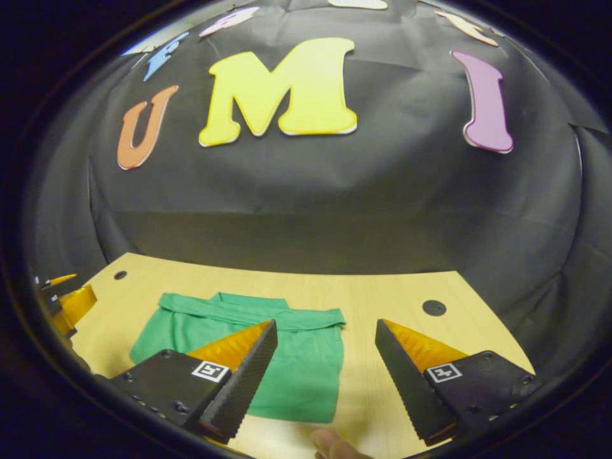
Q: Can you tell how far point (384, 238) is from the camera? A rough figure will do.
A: about 42 cm
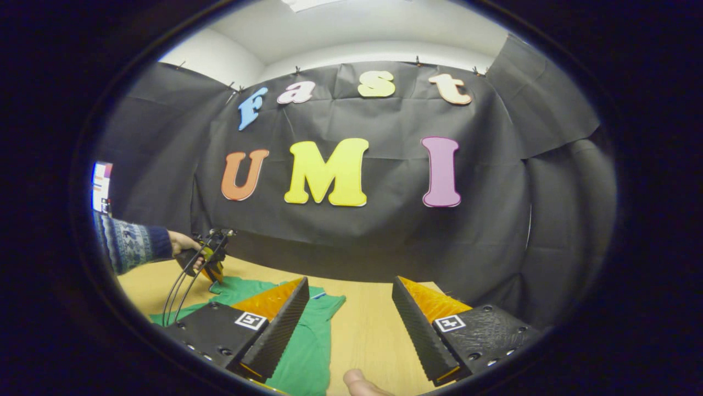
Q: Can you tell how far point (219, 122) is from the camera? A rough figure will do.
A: about 81 cm
